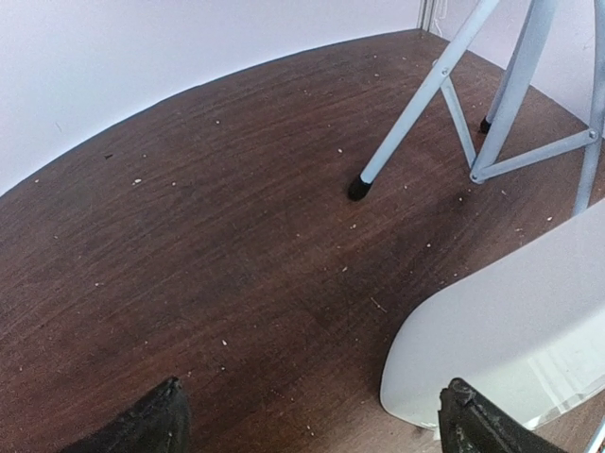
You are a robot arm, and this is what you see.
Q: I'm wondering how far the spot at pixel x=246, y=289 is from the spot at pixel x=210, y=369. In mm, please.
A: Roughly 76 mm in a straight line.
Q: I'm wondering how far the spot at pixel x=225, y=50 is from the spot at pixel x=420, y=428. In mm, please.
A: Roughly 602 mm in a straight line.
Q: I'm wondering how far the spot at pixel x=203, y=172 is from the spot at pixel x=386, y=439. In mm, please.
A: Roughly 328 mm in a straight line.
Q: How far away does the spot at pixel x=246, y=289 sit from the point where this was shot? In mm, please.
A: Roughly 269 mm.
